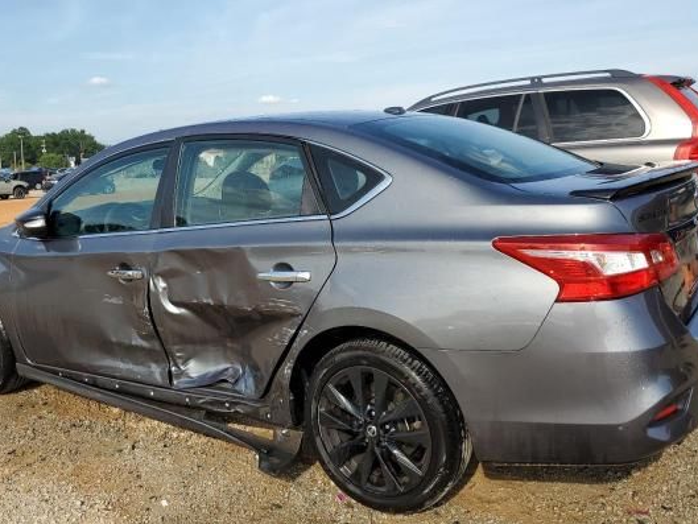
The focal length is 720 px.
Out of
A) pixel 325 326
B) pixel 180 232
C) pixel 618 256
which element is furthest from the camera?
pixel 180 232

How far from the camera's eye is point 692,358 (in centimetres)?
254

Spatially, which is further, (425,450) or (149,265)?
(149,265)

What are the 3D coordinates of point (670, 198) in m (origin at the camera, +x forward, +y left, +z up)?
(2.67, -1.18, 0.23)

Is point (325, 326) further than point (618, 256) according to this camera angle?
Yes

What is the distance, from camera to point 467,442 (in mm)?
2712

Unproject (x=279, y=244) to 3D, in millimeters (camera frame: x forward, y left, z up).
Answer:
(2982, 290, 71)

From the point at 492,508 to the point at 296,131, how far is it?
5.81ft

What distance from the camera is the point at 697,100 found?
6.82 meters

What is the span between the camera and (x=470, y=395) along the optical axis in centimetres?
257

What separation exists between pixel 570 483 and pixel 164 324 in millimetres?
1923

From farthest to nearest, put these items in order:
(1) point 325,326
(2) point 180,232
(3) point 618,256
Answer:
(2) point 180,232
(1) point 325,326
(3) point 618,256

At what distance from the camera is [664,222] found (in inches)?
102

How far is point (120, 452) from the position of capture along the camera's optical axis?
362 cm

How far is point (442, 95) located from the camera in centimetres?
791

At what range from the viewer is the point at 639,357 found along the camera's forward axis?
2365 millimetres

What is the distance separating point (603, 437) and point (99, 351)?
2484mm

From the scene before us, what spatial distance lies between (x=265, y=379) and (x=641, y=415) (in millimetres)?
1486

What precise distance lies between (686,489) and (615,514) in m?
0.36

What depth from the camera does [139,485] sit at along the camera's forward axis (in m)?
3.26

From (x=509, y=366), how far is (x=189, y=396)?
5.23ft

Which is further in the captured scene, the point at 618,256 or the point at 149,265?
the point at 149,265

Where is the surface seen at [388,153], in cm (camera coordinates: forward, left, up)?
(289, -16, 43)
